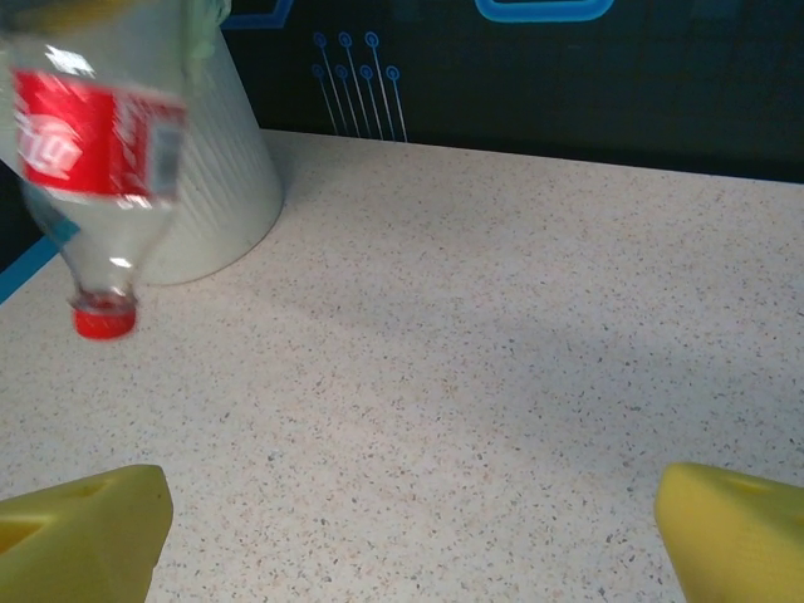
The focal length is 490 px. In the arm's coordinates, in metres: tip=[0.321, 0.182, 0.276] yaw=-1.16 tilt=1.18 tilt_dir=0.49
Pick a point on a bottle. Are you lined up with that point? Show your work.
Bottle: pixel (98, 72)
Where the gripper would land, going straight down: below the image
Error right in the image ≈ -0.126 m
Error up in the image ≈ 0.173 m
Image right, in the arm's axes = (cos(yaw), sin(yaw)) = (cos(-1.16), sin(-1.16)) = (0.399, -0.917)
Image up, in the arm's axes = (-sin(yaw), cos(yaw)) = (0.917, 0.399)
Move = error right × image right + error up × image up = -0.126 × (0.399, -0.917) + 0.173 × (0.917, 0.399) = (0.108, 0.185) m
New position = tip + move = (0.321, 0.182) + (0.108, 0.185) = (0.429, 0.367) m
Distance to move = √(0.108² + 0.185²) = 0.214 m
Lined up (within 0.02 m)? 0.214 ≥ 0.02, so no
